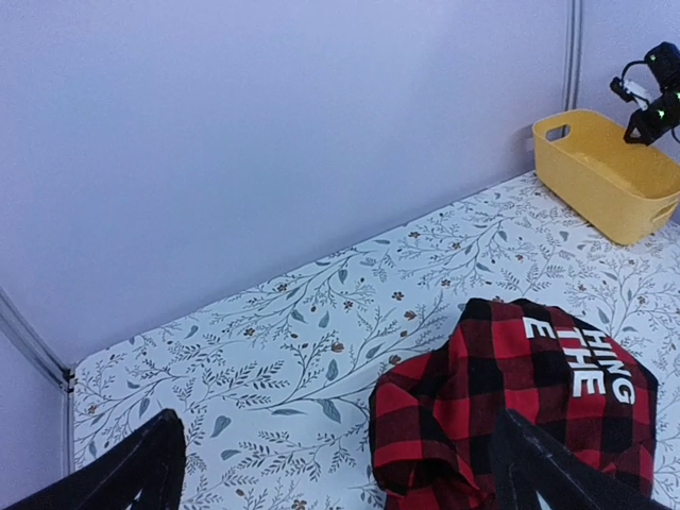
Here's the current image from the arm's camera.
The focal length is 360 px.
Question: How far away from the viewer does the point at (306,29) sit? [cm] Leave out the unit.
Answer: 40.7

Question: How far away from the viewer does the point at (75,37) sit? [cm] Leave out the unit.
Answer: 28.5

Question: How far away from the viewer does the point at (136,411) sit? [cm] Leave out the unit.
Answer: 38.9

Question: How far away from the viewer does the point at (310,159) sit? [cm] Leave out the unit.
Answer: 50.8

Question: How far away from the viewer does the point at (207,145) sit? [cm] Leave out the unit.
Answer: 42.9

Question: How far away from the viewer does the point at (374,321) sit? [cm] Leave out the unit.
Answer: 47.2

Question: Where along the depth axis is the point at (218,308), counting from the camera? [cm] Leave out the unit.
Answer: 52.6

